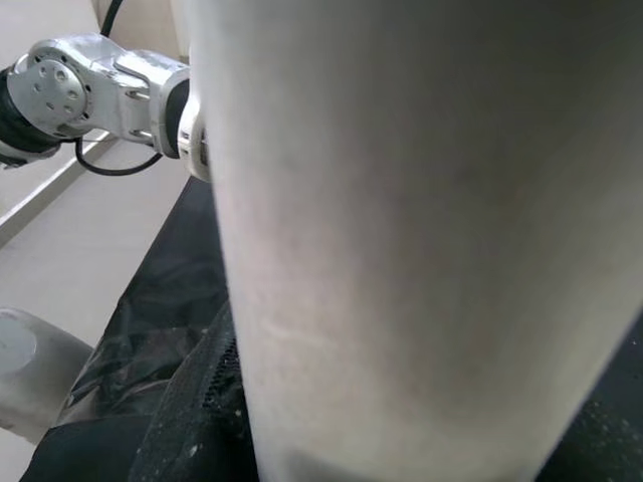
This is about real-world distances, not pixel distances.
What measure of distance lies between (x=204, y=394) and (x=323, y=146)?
4.5cm

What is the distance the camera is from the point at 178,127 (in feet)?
0.851

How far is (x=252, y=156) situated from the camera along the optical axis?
0.159 feet

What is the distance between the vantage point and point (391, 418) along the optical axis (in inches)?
2.32

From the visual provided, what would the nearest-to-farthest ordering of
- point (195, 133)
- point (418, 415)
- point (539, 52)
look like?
1. point (539, 52)
2. point (418, 415)
3. point (195, 133)

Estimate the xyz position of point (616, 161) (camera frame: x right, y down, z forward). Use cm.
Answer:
(3.1, -0.8, 4.3)

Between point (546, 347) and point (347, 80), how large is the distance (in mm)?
42

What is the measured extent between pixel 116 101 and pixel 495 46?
0.279 m

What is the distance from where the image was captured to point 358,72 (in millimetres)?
40

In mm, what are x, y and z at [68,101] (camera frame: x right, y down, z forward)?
(-168, -91, 267)

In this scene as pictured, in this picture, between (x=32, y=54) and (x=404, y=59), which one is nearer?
(x=404, y=59)

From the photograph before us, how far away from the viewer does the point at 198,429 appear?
6.3 cm

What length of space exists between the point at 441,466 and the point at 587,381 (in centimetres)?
2.5

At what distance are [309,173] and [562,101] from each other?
2.6cm

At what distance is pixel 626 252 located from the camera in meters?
0.049

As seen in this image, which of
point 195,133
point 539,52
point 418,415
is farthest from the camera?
point 195,133

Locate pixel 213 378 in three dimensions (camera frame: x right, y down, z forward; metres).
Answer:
(-0.018, 0.023, 0.067)

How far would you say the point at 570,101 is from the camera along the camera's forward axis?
0.129ft

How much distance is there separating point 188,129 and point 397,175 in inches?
9.16

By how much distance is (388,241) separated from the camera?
4.7 centimetres

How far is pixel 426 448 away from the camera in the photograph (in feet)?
0.199

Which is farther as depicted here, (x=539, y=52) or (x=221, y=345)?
(x=221, y=345)
